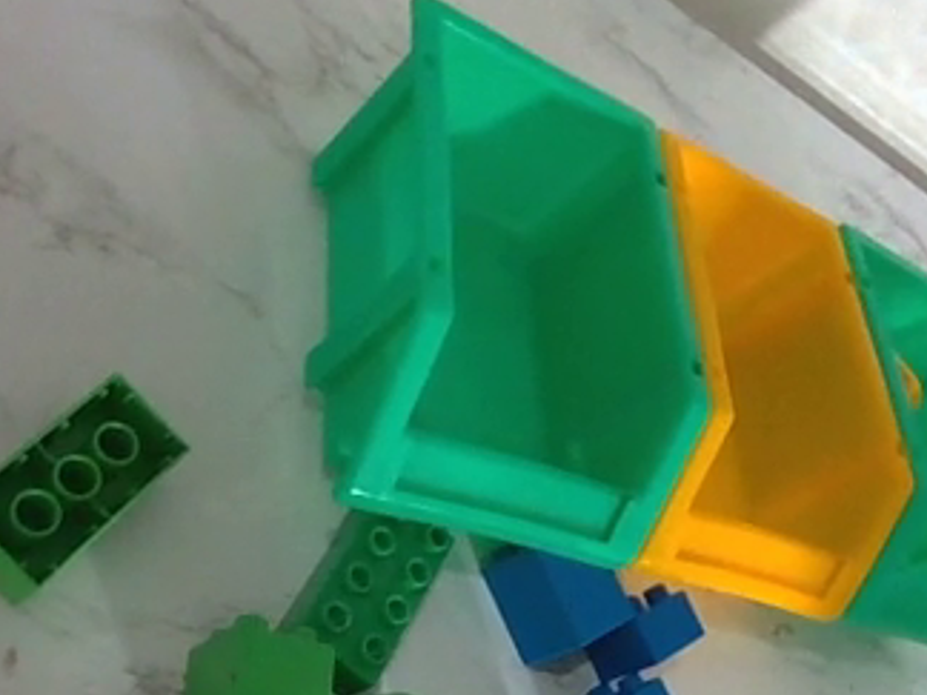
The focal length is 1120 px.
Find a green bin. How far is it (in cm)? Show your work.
Position in the image: (507, 364)
Edges: (331, 272), (685, 287)
Span in pixels = √((685 - 331)² + (287 - 272)²) = 354 px
True span ≈ 13.0 cm
Distance = focal length × true span / span in pixels = 1120 × 13.0 / 354 = 41.1 cm
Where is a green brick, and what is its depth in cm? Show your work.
Position in the image: (35, 513)
Edges: (26, 447), (100, 531)
Span in pixels = √((100 - 26)² + (531 - 447)²) = 112 px
True span ≈ 3.1 cm
Distance = focal length × true span / span in pixels = 1120 × 3.1 / 112 = 31.0 cm
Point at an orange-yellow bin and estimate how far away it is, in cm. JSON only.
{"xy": [793, 493], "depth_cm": 49.4}
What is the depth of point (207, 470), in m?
0.358
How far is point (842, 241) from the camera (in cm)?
52.2
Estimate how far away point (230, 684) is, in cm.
30.0
